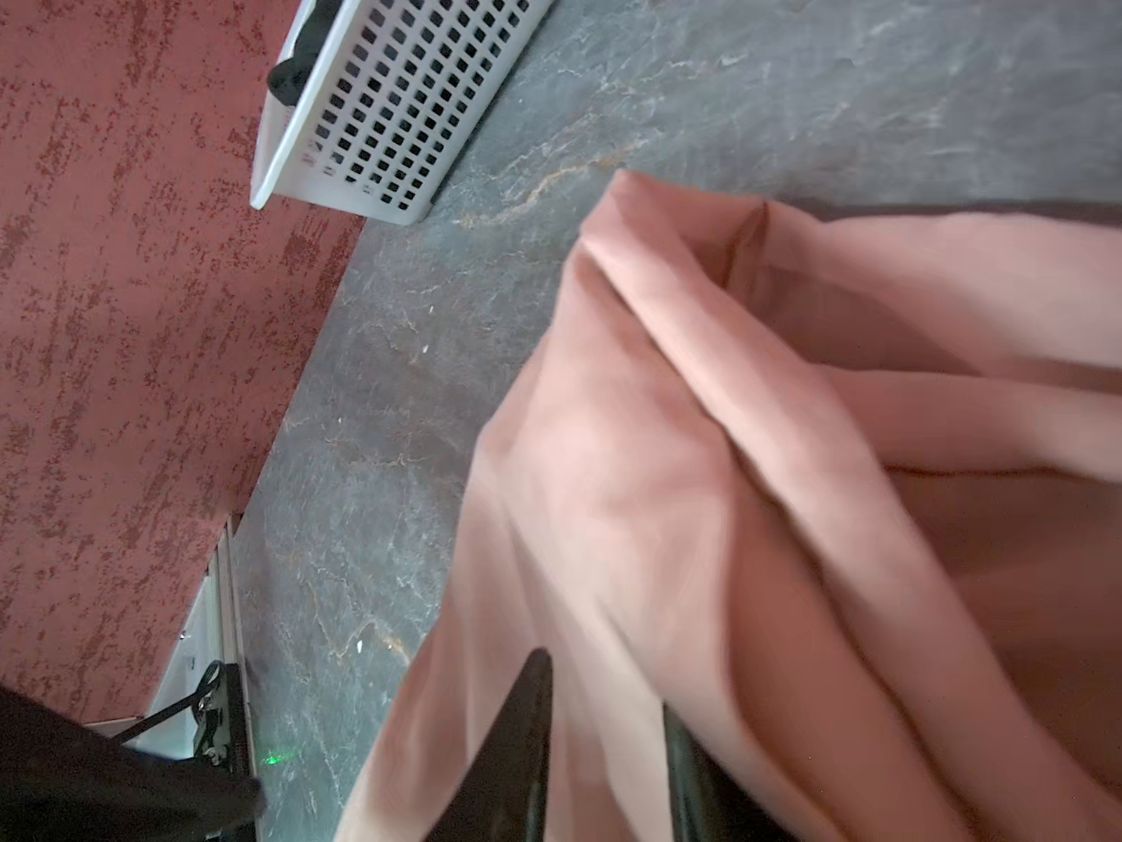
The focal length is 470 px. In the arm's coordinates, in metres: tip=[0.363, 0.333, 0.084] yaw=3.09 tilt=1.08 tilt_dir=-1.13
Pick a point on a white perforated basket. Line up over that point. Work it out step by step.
White perforated basket: at (415, 62)
Spot straight below the gripper: (746, 664)
Offset right in the picture ~ -0.142 m
Offset up in the picture ~ 0.319 m
Picture right, in the arm's axes = (cos(yaw), sin(yaw)) = (cos(3.09), sin(3.09)) = (-0.999, 0.052)
Picture up, in the arm's axes = (-sin(yaw), cos(yaw)) = (-0.052, -0.999)
Move = offset right * picture right + offset up * picture up = -0.142 * (-0.999, 0.052) + 0.319 * (-0.052, -0.999) = (0.125, -0.326) m
New position = tip + move = (0.363, 0.333) + (0.125, -0.326) = (0.488, 0.007) m
Distance to move = sqrt(0.125**2 + (-0.326)**2) = 0.349 m
Lined up to begin with (within 0.02 m)? 0.349 >= 0.02, so no
